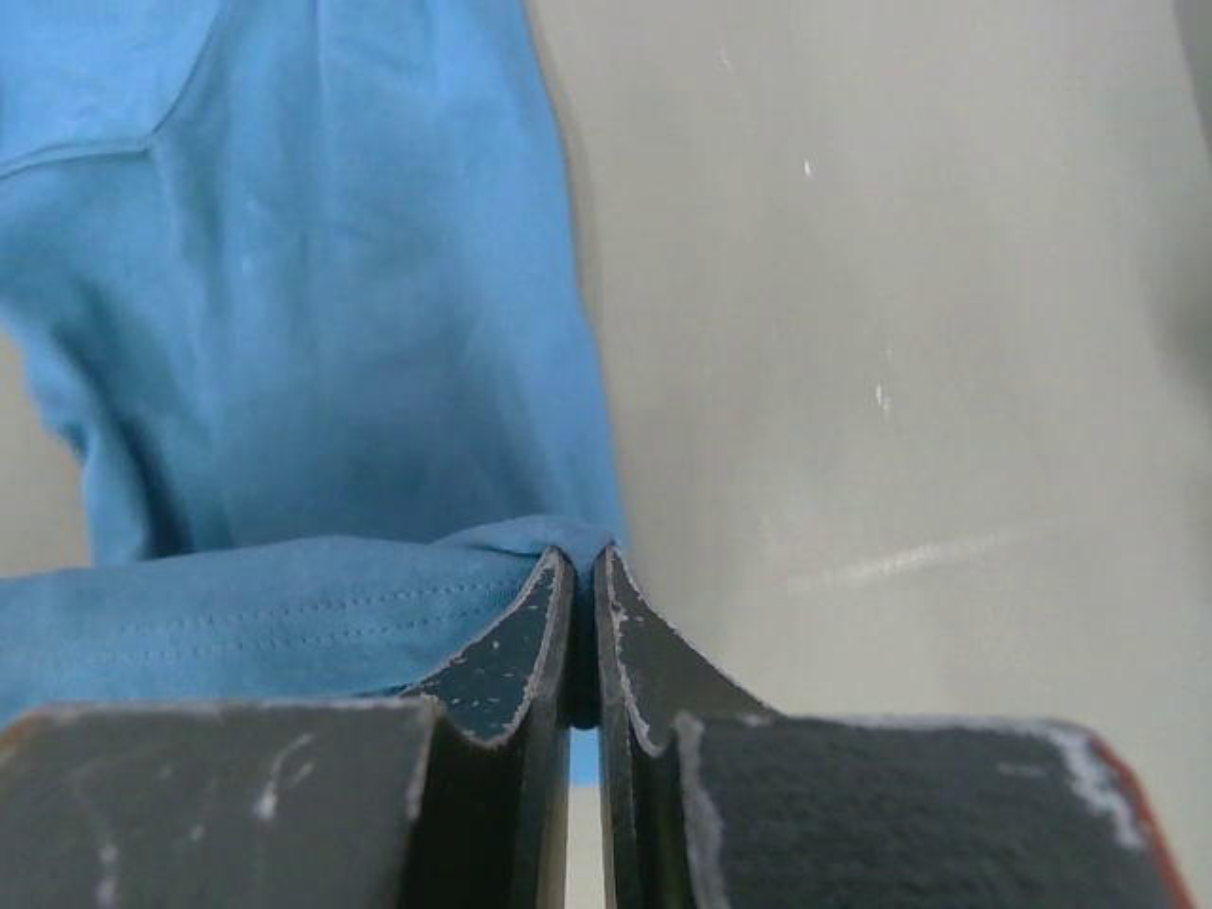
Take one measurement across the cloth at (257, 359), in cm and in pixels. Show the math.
Real size ≈ 20.6 cm
Edge pixels: (27, 359), (595, 359)
Size in the image = 595 − 27 = 568 px
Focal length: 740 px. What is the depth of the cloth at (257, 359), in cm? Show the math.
Depth = focal length × real size ÷ size in the image = 740 × 20.6 ÷ 568 = 26.8 cm
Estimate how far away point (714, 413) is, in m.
0.268
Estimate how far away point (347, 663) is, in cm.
15.9
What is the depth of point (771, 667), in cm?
27.1
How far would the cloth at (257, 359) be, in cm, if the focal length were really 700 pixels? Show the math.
Depth = focal length × real size ÷ size in the image = 700 × 20.6 ÷ 568 = 25.4 cm
